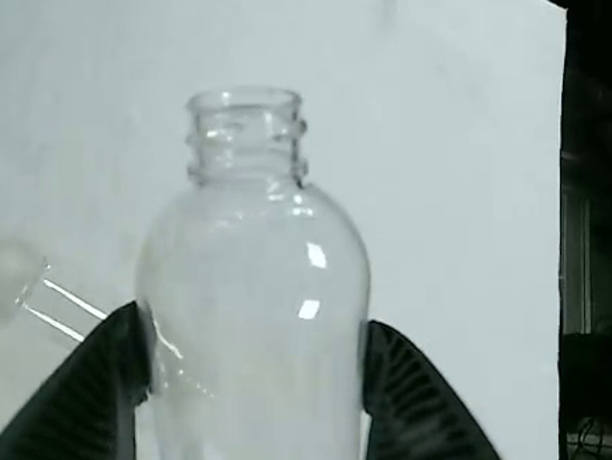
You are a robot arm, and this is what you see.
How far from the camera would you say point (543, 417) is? Around 47.7 centimetres
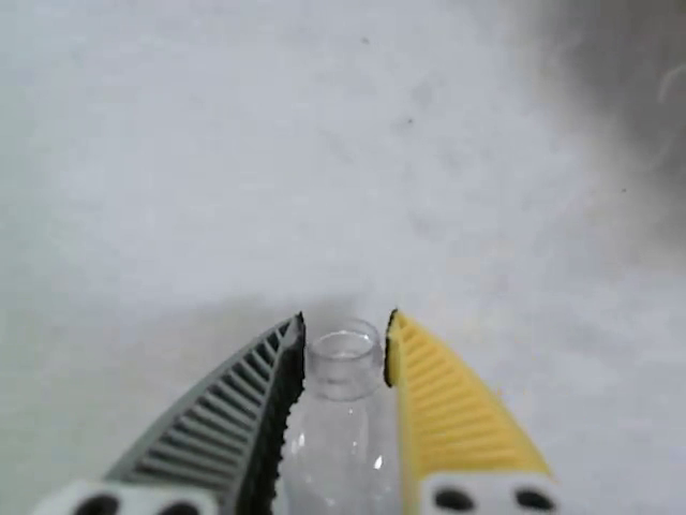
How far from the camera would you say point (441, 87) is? Around 11.5 centimetres
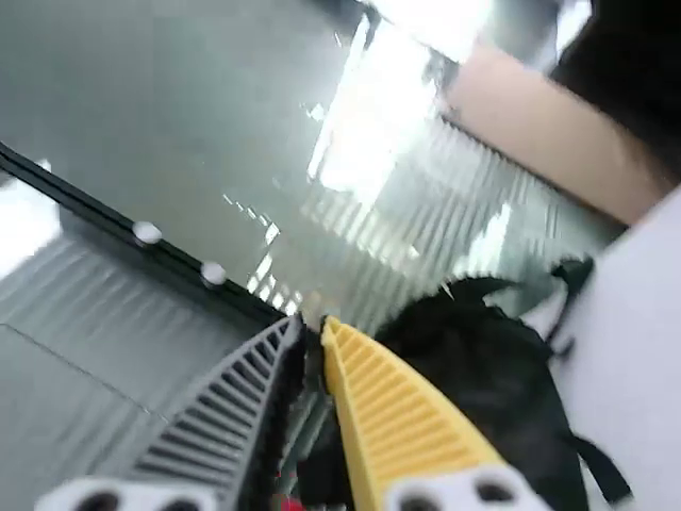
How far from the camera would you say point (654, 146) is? Around 87.6 centimetres
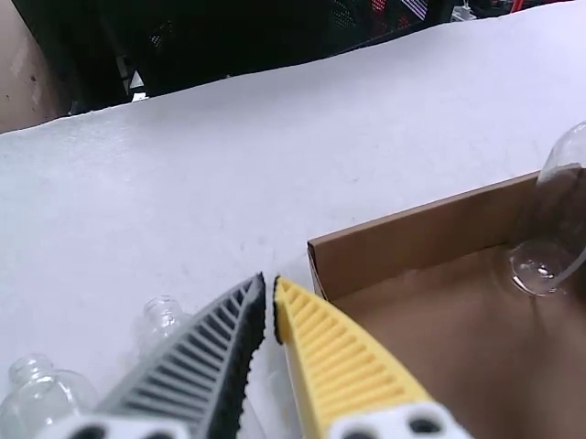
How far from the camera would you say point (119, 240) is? Around 28.7 centimetres
